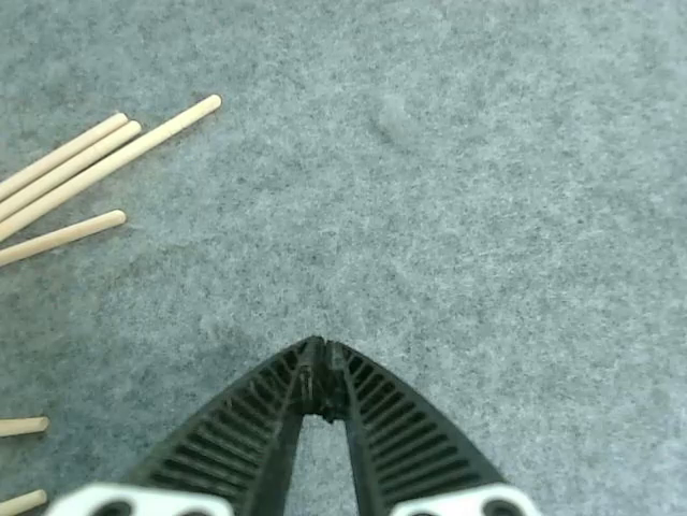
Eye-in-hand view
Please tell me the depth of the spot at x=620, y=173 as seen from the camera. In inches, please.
Around 7 in

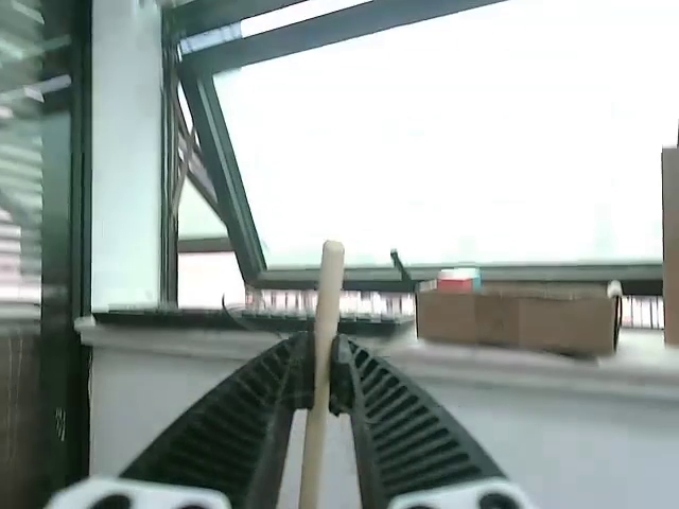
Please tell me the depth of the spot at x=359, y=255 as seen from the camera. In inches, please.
Around 34 in

